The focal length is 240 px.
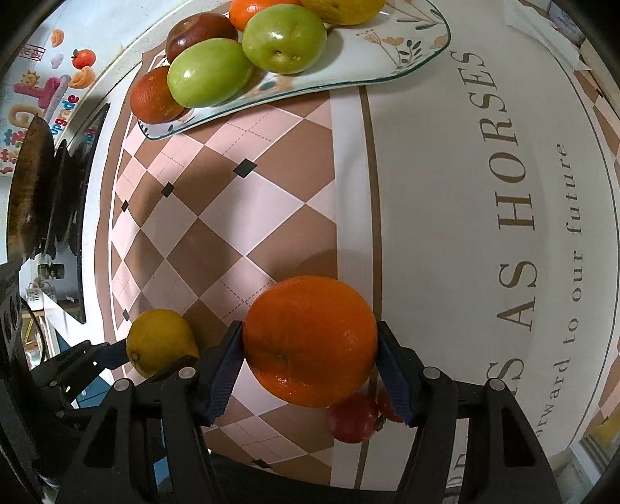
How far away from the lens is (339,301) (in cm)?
9.3

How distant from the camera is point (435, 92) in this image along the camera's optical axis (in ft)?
0.357

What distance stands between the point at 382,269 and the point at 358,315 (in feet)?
0.136

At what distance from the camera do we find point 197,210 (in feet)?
0.538

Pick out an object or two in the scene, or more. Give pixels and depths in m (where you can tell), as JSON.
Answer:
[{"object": "patterned plate", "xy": [411, 50]}, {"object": "small red fruit", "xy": [353, 421], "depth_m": 0.107}, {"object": "orange", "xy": [310, 339], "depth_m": 0.086}]

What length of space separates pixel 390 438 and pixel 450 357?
69mm

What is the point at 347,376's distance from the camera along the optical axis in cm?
8.6

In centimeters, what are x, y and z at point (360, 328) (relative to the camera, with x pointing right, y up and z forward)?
(2.1, -2.6, 9.0)

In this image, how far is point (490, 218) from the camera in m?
0.104

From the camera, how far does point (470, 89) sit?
10.0 cm

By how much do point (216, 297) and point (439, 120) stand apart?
0.188m

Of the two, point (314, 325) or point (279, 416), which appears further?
point (279, 416)

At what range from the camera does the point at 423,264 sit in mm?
118

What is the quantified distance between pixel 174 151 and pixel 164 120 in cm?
3.3

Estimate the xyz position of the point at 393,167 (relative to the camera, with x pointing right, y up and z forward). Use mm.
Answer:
(48, 54, 121)

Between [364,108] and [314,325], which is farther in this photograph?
[364,108]

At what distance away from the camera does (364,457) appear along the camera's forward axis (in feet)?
0.416

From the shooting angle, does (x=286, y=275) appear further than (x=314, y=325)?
Yes
